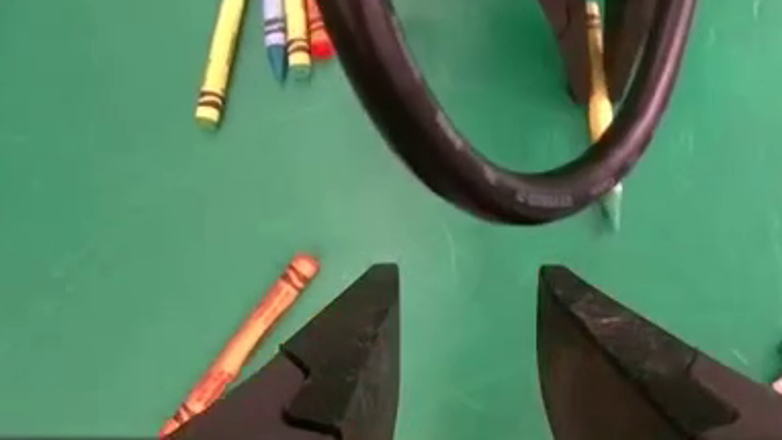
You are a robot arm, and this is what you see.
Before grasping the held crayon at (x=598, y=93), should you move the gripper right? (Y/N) Y
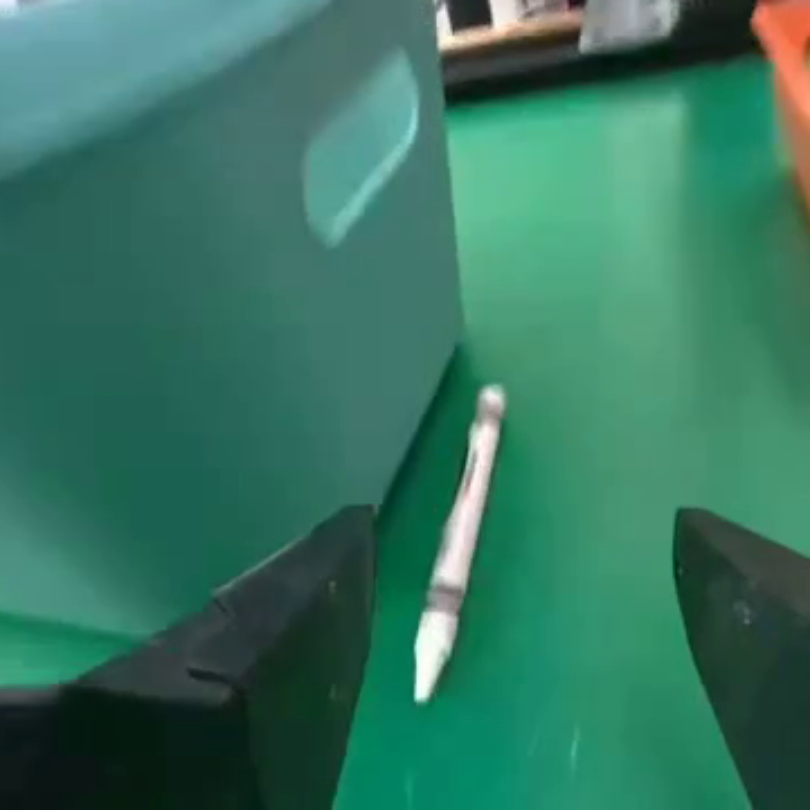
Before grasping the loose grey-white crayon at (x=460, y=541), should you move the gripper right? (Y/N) N
